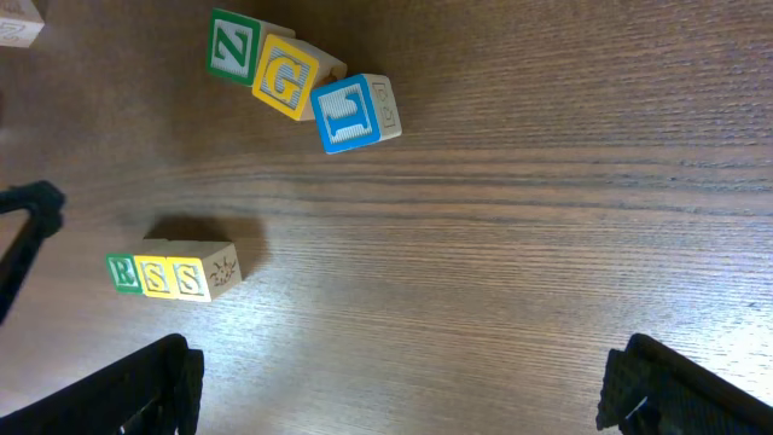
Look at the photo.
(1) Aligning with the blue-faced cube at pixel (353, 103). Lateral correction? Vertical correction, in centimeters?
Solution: 1.4 cm left and 4.4 cm up
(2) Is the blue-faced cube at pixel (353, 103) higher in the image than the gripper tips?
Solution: yes
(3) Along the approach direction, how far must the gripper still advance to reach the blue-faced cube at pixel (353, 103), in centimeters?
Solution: 11.0 cm
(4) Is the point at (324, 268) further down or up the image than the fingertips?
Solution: up
